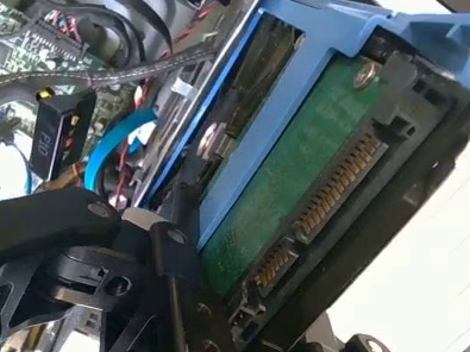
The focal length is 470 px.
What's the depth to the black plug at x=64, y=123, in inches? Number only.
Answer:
4.7
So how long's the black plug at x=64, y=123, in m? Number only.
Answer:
0.023
